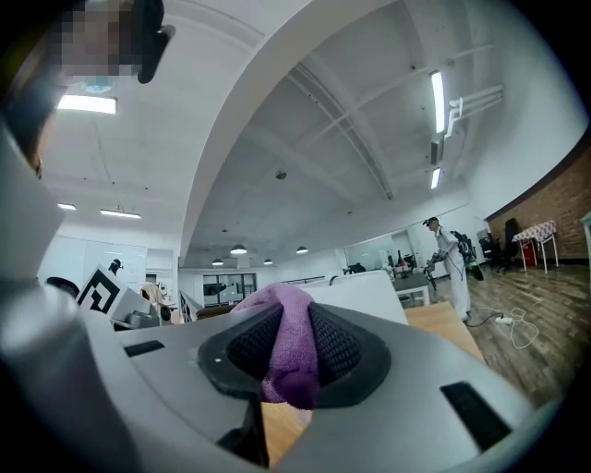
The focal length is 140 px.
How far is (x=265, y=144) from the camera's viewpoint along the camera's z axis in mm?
2511

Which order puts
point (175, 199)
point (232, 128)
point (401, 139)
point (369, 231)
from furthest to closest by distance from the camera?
point (369, 231)
point (175, 199)
point (401, 139)
point (232, 128)

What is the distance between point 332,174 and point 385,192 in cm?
241.3

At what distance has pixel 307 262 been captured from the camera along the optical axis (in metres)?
6.457

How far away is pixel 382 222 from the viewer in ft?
17.209

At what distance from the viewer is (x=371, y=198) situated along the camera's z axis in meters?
5.170

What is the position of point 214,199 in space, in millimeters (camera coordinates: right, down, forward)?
(-2464, -1137, 3880)

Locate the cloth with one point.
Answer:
(293, 342)

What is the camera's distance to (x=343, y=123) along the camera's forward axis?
209.8cm

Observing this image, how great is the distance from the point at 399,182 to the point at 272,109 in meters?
4.631

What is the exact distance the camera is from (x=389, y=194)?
4719 millimetres

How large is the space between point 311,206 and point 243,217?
2.695 m

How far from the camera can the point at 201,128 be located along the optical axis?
1.859 meters

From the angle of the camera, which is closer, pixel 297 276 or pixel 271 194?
pixel 271 194

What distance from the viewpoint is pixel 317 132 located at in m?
2.375

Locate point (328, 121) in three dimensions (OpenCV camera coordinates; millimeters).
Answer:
(634, -2151, 2142)

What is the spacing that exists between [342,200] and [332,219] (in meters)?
1.375

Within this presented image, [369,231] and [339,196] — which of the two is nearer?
[339,196]
